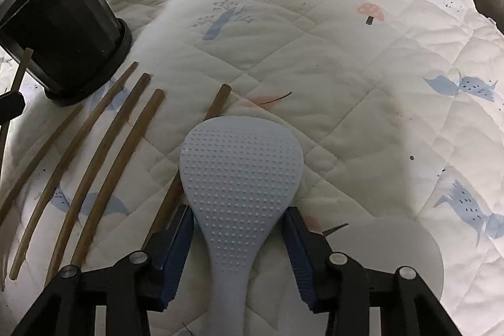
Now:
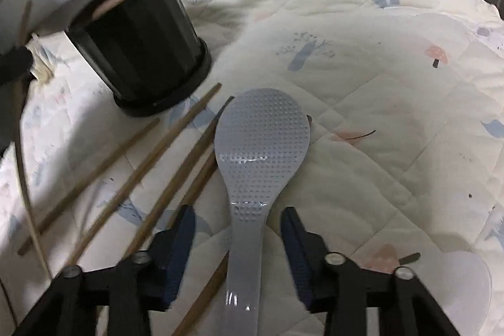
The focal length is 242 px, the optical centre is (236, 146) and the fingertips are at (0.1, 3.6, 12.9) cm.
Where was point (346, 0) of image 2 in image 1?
out of view
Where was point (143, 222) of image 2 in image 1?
[70, 207]
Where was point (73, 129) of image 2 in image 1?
[14, 127]
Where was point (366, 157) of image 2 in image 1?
[283, 121]
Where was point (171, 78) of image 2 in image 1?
[92, 64]
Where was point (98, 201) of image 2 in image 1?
[35, 194]
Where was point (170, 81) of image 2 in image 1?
[91, 67]
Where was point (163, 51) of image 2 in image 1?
[79, 39]
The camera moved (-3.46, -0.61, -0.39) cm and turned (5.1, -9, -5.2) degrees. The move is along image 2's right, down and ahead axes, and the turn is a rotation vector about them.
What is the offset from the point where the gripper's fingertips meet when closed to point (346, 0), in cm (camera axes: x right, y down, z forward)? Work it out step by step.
Same point in image 1: out of view, so can't triangulate
Depth ≈ 21.7 cm
Right of the camera ≈ 12.4 cm
Down from the camera ≈ -16.5 cm
Offset = (right, down, depth) - fingertips = (12.4, -16.5, 21.7) - (0.1, 3.6, 12.9) = (12.3, -20.1, 8.8) cm
Between the fingers? no
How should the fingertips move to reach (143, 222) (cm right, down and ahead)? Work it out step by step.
Same point in image 1: (70, 207)
Lens distortion: too large to triangulate
Depth ≈ 16.2 cm
Right of the camera ≈ -6.8 cm
Down from the camera ≈ 5.6 cm
Offset = (right, down, depth) - fingertips = (-6.8, 5.6, 16.2) - (0.1, 3.6, 12.9) = (-6.9, 2.0, 3.3) cm
Between the fingers? no
